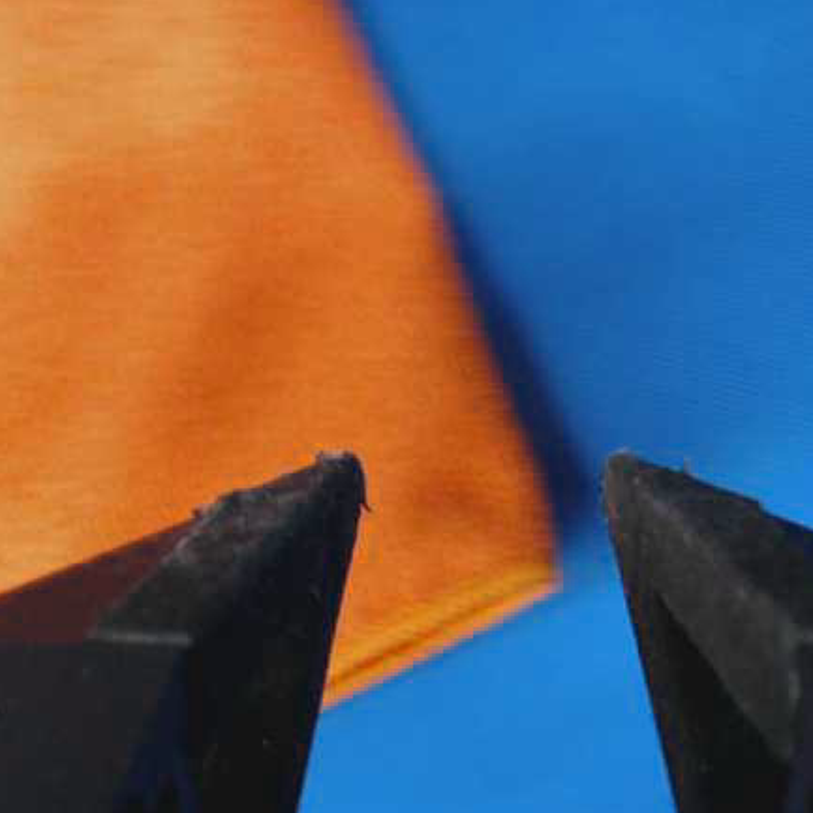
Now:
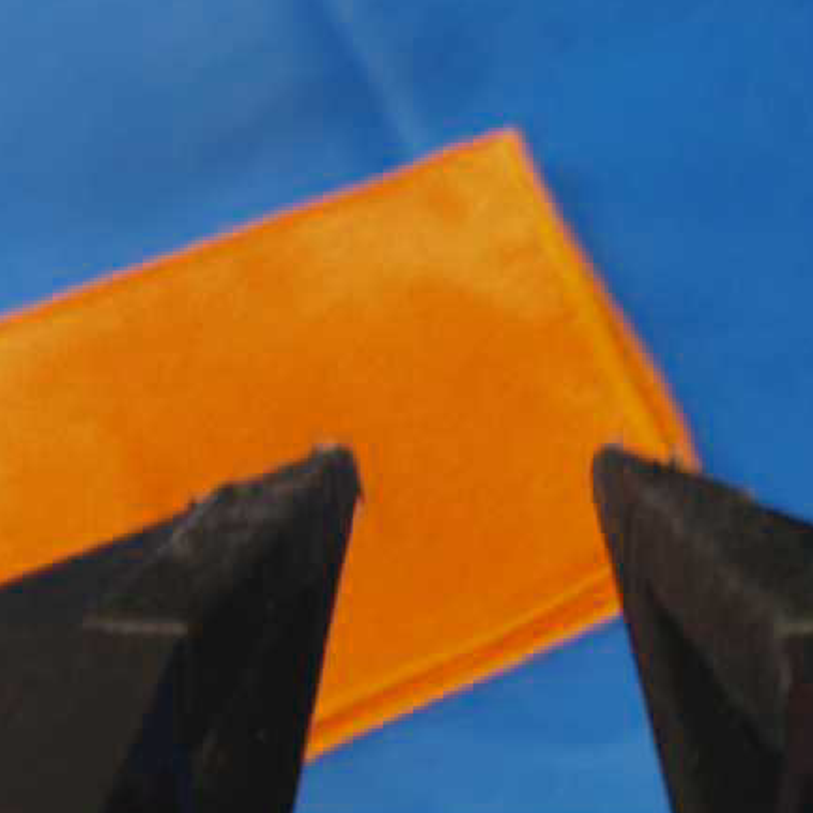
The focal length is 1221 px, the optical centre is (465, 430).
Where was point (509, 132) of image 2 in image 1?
out of view
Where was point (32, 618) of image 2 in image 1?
on the gripper
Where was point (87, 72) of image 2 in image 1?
out of view
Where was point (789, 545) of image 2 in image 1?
on the gripper
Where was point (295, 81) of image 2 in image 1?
out of view
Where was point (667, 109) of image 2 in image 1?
out of view
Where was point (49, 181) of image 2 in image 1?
out of view
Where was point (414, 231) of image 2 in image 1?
out of view
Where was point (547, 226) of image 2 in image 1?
out of view
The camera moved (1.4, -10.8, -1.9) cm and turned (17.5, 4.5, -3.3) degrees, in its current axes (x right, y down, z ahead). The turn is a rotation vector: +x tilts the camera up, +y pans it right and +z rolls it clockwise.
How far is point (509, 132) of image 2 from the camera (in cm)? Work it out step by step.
Same point in image 1: out of view, so can't triangulate
Depth ≈ 38.1 cm
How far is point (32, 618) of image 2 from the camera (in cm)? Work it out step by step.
Same point in image 1: it moves with the camera, so can't triangulate
Depth ≈ 8.7 cm
